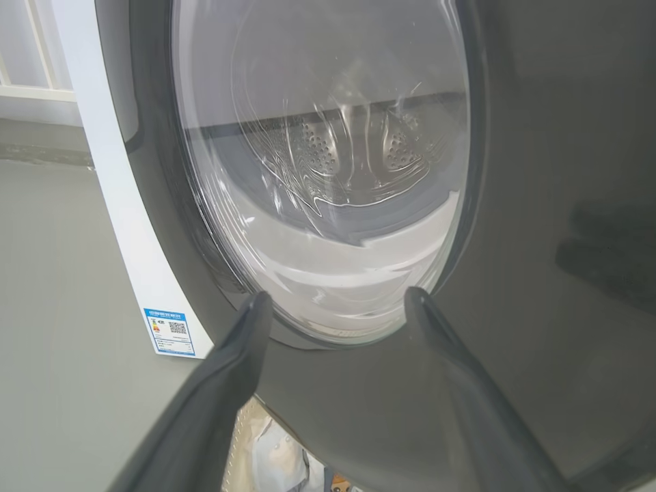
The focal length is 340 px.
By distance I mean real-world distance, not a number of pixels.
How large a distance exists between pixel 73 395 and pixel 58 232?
491mm

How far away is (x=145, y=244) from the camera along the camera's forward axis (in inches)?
17.75

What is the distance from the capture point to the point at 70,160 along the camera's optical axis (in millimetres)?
1078

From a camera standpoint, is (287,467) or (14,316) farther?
(14,316)

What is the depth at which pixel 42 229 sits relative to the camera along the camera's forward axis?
85.0cm

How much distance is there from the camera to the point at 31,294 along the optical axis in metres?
0.681

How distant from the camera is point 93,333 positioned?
62.2 cm

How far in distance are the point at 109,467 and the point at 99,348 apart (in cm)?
21.0

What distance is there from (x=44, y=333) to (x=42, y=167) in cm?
74.8

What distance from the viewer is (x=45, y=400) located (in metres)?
0.516

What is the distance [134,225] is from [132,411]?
287mm

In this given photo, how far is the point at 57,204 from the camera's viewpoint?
939mm

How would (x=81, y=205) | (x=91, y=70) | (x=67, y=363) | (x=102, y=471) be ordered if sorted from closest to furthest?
(x=91, y=70) → (x=102, y=471) → (x=67, y=363) → (x=81, y=205)

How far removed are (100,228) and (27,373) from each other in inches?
16.52

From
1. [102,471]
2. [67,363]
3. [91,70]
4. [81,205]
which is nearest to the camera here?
[91,70]

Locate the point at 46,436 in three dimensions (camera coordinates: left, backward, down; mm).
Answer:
(390, -477, 264)

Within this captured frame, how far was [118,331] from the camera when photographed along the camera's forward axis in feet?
2.063

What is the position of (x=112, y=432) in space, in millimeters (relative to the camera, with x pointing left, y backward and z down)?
(304, -490, 264)

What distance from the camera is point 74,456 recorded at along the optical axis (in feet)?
1.508

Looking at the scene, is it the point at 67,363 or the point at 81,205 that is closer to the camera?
the point at 67,363

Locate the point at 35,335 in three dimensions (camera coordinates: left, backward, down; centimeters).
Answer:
(51.1, -60.6, 15.7)

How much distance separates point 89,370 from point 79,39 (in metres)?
0.489

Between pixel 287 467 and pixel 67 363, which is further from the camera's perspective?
pixel 67 363
